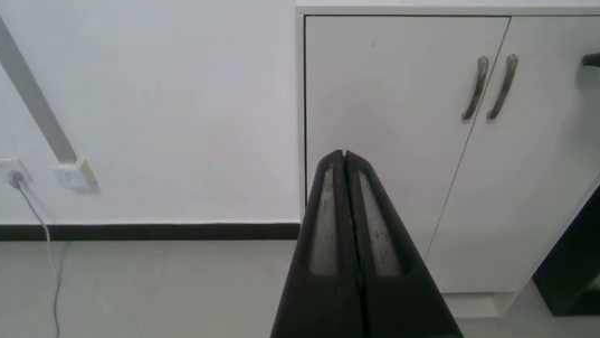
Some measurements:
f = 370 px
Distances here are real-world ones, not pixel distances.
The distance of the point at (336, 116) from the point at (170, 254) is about 689 millimetres.
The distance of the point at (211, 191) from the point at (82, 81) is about 343 millimetres.
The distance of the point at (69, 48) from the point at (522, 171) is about 760 millimetres.
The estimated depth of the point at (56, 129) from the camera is 750 millimetres.
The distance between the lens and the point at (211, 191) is 875 millimetres.
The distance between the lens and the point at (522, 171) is 511 millimetres.
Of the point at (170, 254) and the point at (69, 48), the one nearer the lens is the point at (69, 48).
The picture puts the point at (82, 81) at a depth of 690 millimetres.
